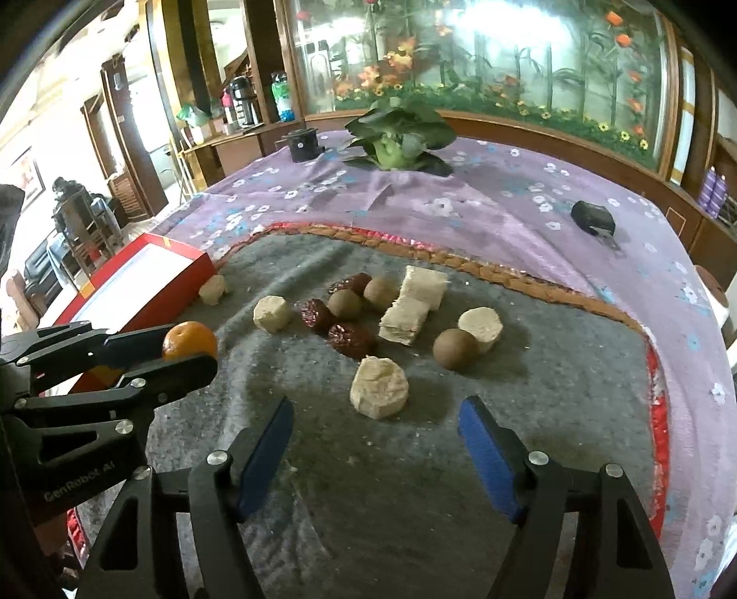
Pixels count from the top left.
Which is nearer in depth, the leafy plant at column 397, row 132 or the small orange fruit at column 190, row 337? the small orange fruit
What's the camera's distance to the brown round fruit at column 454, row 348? 14.7 cm
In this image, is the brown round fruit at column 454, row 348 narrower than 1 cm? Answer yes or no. no
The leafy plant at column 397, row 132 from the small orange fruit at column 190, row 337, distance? 35.5 cm
